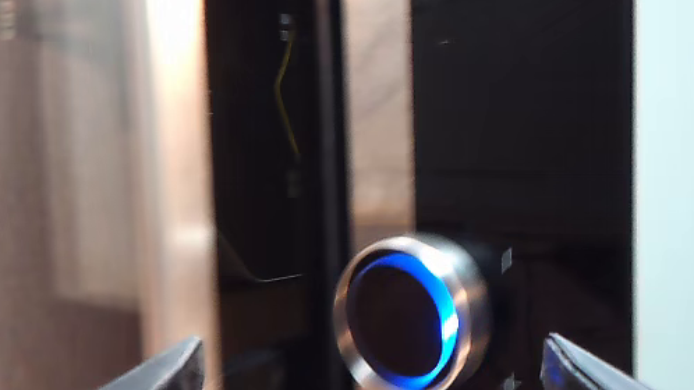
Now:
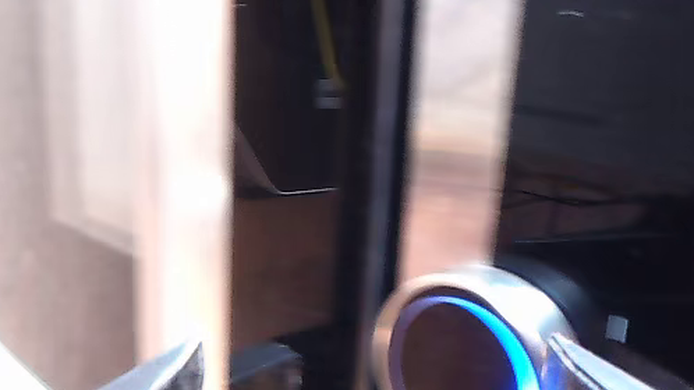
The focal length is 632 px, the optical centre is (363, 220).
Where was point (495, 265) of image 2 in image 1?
[415, 233]
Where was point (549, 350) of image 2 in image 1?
[453, 272]
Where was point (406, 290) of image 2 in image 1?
[353, 261]
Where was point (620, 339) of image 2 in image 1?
[510, 268]
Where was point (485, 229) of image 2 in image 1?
[407, 211]
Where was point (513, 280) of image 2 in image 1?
[429, 240]
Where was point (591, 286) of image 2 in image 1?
[485, 234]
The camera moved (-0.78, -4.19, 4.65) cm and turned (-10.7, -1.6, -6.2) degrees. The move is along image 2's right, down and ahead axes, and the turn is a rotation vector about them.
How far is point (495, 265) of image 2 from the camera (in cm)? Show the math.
Match in image 1: (415, 233)
Lens distortion: small
Without the rotation = (415, 233) rotated by (10.7, 1.6, 6.2) degrees = (438, 121)
Shift in y = 121 - 265 = -144 px
Pixels from centre = 121 - 220 = -99 px
Depth = (focal length * move down - pixels from centre * move ahead) / shift = (632 * (-4.19) - (-99) * 4.65) / (-144) = (-2648.08 - (-460.35)) / (-144) = -2187.73 / (-144) = 15.2 cm
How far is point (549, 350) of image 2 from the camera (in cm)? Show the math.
Match in image 1: (453, 272)
Lens distortion: small
Without the rotation = (453, 272) rotated by (10.7, 1.6, 6.2) degrees = (471, 164)
Shift in y = 164 - 350 = -186 px
Pixels from centre = 164 - 220 = -56 px
Depth = (focal length * move down - pixels from centre * move ahead) / shift = (632 * (-4.19) - (-56) * 4.65) / (-186) = (-2648.08 - (-260.4)) / (-186) = -2387.68 / (-186) = 12.8 cm
